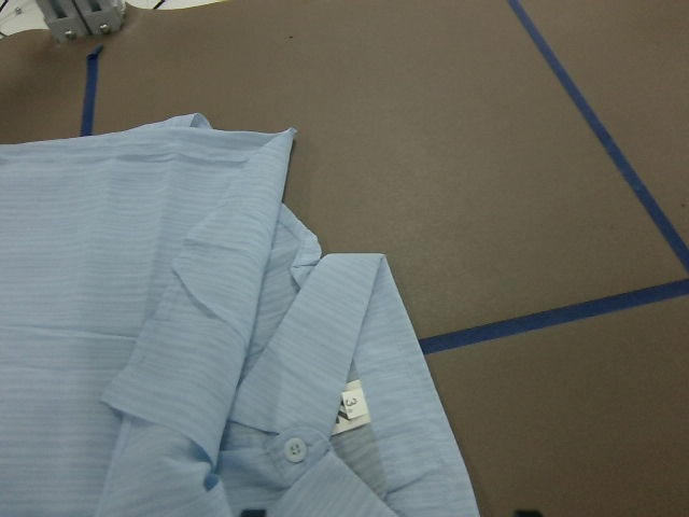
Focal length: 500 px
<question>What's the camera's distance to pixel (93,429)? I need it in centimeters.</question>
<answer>27.1 cm.</answer>
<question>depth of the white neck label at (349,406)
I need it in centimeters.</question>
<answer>27.7 cm.</answer>
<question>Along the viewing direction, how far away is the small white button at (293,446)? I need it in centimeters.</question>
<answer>26.9 cm.</answer>
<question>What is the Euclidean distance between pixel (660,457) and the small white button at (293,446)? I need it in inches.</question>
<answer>7.6 in.</answer>
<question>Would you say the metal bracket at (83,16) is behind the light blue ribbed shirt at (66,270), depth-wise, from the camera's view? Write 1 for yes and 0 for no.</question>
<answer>1</answer>
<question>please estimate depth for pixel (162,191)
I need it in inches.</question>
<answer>14.8 in.</answer>
